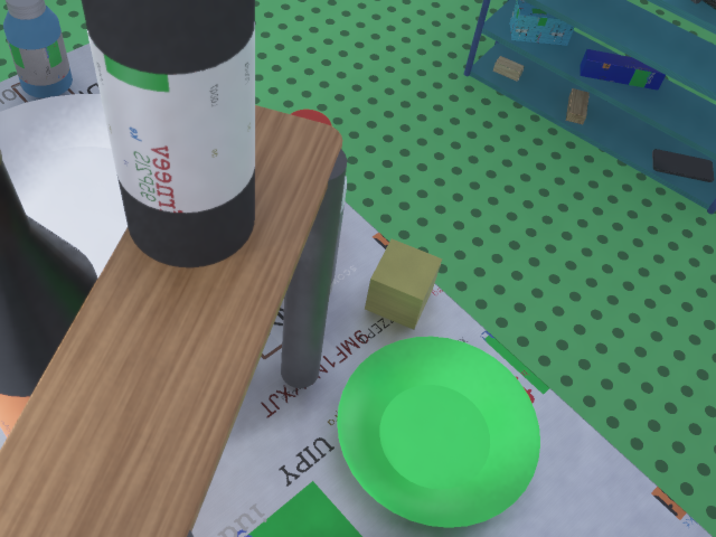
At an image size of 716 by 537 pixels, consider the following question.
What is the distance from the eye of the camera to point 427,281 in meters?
0.615

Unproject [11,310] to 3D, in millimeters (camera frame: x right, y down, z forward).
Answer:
(-157, 19, 373)

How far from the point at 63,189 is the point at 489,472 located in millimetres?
409

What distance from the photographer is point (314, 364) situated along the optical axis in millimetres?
578

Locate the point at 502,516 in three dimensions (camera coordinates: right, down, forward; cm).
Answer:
(9.9, 16.9, 56.0)

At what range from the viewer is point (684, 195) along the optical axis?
76.53 inches

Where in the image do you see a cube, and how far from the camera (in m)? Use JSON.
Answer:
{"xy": [402, 283], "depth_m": 0.612}

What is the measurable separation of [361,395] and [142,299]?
255mm

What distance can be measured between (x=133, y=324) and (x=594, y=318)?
1488 millimetres

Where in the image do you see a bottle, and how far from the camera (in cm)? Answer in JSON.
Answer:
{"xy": [37, 48], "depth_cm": 69.8}

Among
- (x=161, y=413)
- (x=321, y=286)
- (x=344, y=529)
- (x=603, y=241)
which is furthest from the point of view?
(x=603, y=241)

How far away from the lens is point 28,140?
69.9 centimetres

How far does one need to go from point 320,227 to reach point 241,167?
11.2cm

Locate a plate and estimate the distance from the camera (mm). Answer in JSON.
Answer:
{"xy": [439, 432], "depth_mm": 587}

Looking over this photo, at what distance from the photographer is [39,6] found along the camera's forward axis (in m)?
0.680

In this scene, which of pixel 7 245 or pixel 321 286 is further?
pixel 321 286

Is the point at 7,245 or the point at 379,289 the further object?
the point at 379,289

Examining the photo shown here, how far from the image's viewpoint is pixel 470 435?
1.929 ft

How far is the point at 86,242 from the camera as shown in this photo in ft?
2.135

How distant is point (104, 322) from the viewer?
354 mm
